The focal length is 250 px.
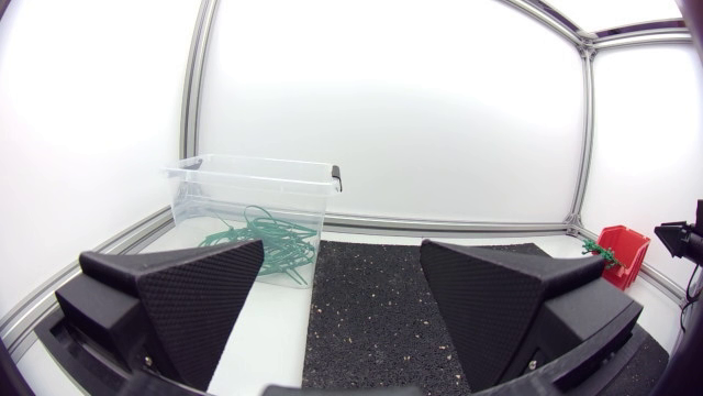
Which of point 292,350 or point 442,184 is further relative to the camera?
point 442,184

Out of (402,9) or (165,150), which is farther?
(402,9)

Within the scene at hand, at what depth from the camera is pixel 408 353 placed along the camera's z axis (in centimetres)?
22.9

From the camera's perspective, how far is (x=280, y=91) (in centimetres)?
57.3

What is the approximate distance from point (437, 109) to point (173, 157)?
2.259 feet

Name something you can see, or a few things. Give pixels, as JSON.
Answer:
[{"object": "transparent bin", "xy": [255, 209]}]

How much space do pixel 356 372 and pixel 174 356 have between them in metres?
0.228

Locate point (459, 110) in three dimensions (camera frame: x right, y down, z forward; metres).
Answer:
(0.316, -0.184, 0.595)

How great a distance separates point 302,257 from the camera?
35.1cm

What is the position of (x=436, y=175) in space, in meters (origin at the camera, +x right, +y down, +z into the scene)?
(0.254, -0.011, 0.631)

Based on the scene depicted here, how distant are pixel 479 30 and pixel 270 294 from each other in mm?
809

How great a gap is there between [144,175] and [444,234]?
29.40 inches

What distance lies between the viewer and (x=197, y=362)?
52 millimetres

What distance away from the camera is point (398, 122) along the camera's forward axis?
1.965 ft

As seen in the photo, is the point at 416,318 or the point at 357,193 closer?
the point at 416,318

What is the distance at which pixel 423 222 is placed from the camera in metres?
0.622

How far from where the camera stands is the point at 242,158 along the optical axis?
1.546ft

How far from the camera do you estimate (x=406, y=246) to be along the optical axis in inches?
20.56
